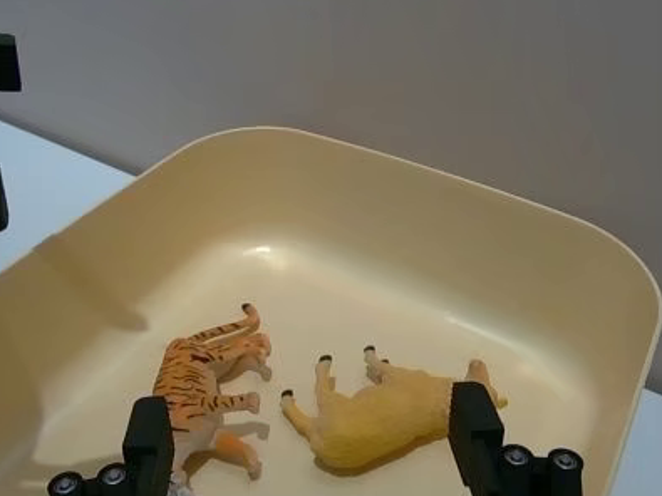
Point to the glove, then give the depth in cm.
I can't find the glove in this picture.
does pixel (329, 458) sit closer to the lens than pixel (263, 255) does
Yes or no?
yes
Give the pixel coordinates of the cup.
I'd need a view that shows the cup, and this one doesn't.
